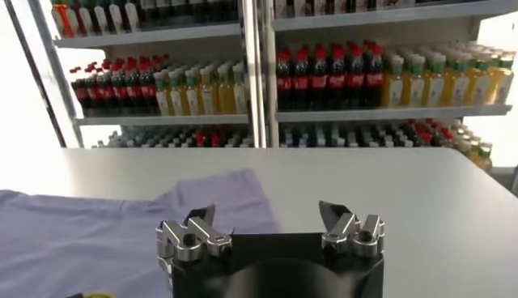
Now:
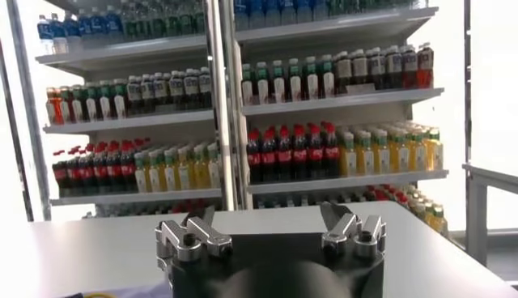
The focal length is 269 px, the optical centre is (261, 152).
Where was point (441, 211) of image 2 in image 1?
[488, 151]
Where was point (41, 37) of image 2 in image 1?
out of view
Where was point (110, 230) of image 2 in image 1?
[135, 163]
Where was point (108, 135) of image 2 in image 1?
[125, 50]
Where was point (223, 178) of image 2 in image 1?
[250, 101]
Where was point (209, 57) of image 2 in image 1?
out of view
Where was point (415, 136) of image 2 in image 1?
[481, 63]
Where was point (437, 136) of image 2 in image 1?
[509, 64]
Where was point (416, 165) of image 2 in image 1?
[473, 98]
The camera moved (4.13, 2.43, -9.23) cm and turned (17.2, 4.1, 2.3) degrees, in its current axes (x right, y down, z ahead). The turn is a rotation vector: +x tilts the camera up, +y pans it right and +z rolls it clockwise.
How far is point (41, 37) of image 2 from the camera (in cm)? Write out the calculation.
Same point in image 1: out of view, so can't triangulate
Depth by eye ~ 131.4 cm
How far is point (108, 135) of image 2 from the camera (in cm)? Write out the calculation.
Same point in image 1: (125, 50)
Lens distortion: small
Without the rotation = (125, 50) rotated by (-17.2, -4.1, -2.3) degrees = (107, 139)
Shift in y = 139 - 135 = 4 px, too small to triangulate
Depth by eye ~ 161.4 cm
